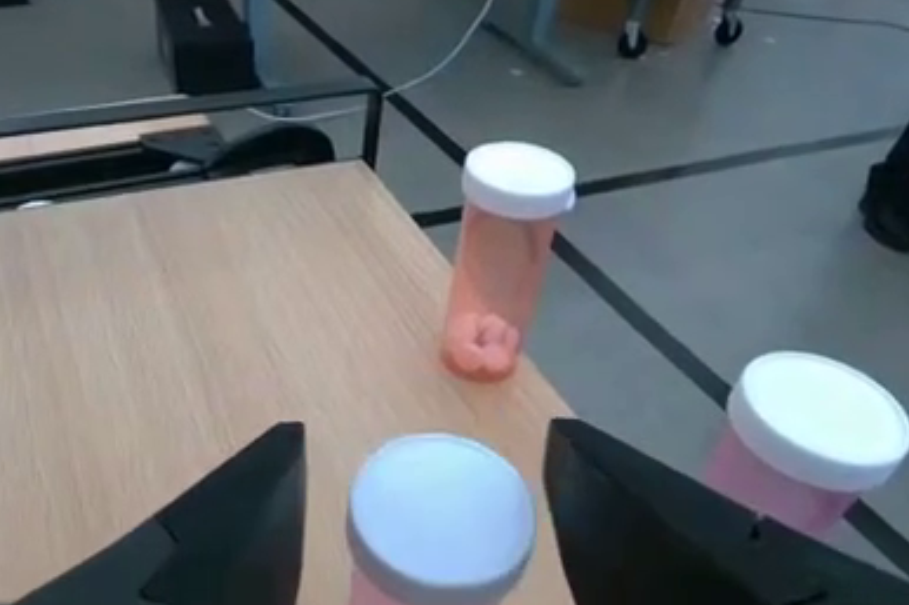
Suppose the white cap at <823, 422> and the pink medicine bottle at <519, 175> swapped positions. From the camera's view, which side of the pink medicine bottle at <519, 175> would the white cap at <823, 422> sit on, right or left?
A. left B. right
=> A
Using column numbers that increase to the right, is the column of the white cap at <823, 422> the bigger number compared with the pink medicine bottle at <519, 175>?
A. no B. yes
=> B
